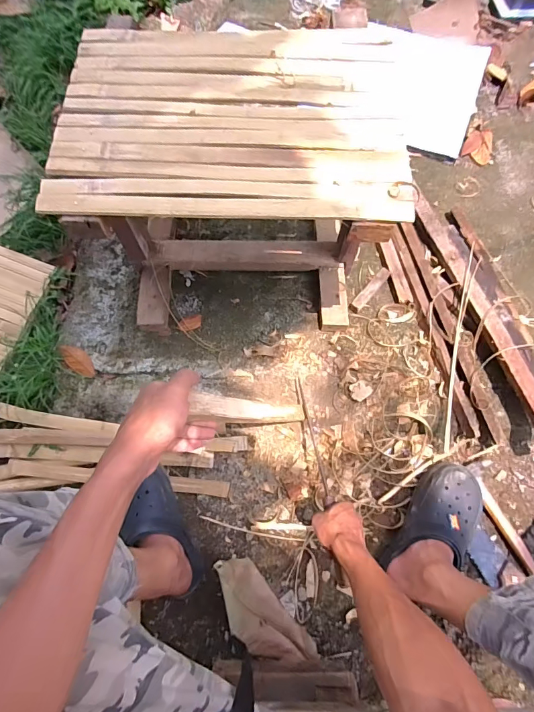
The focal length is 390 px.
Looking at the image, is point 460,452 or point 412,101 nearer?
point 460,452

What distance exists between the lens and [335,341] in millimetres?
851

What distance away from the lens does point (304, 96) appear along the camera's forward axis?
1.918 ft

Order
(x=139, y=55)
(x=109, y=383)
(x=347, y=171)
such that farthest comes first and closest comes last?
1. (x=109, y=383)
2. (x=139, y=55)
3. (x=347, y=171)

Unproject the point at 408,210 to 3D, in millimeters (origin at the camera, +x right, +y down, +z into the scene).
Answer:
(188, -194, 519)

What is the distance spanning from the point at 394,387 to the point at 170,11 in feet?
4.534

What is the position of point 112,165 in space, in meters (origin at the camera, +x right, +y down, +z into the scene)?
(-0.215, -0.264, 0.541)

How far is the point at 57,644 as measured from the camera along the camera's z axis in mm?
287

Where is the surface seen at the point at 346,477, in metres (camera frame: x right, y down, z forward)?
(0.162, 0.248, 0.793)

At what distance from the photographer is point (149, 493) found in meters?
0.721

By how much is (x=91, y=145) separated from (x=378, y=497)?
2.574ft

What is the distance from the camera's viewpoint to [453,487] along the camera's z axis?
2.333ft

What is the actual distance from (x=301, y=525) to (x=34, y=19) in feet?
5.238

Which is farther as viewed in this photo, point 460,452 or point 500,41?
point 500,41

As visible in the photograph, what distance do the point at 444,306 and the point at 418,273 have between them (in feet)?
0.305

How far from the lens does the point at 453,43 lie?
107.4 cm

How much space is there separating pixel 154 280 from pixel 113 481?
589 millimetres

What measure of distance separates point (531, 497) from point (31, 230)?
1.222 meters

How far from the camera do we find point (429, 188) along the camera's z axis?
98.5 centimetres

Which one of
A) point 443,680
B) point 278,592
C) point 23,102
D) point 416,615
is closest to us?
point 443,680

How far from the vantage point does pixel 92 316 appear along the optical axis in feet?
2.887

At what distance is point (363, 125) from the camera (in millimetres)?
559

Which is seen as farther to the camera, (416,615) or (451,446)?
(451,446)
